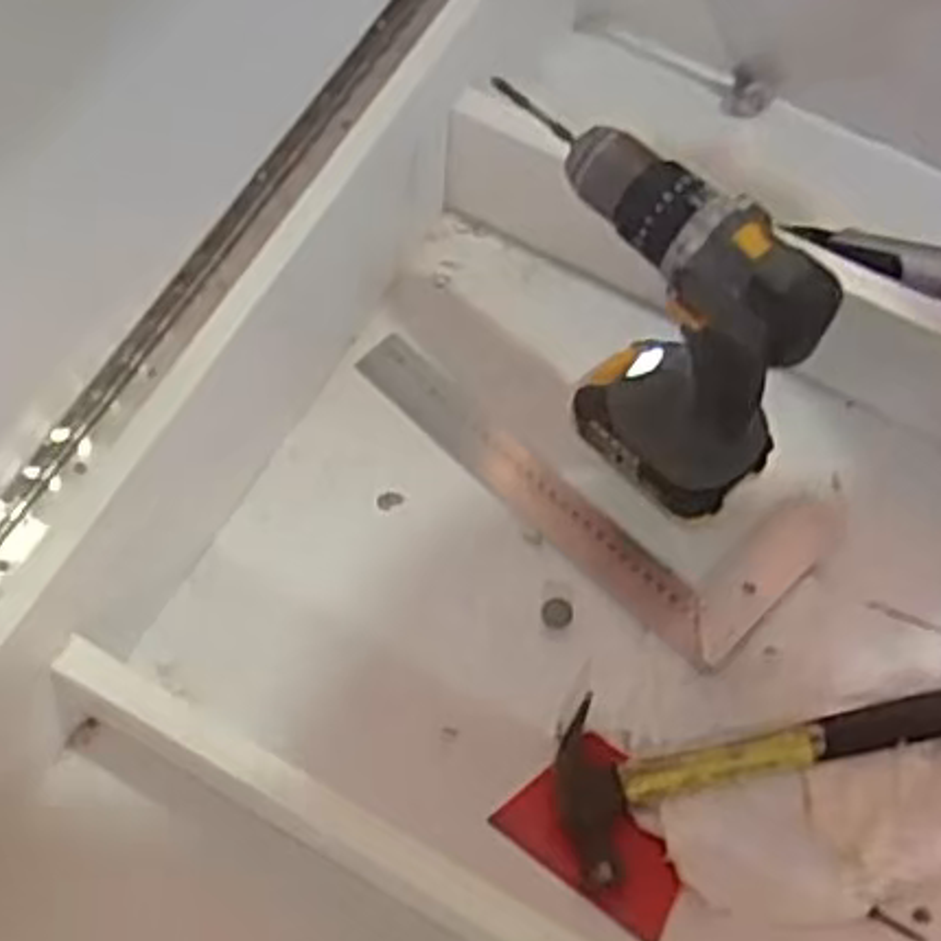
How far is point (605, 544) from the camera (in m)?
0.823
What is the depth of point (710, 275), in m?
0.705
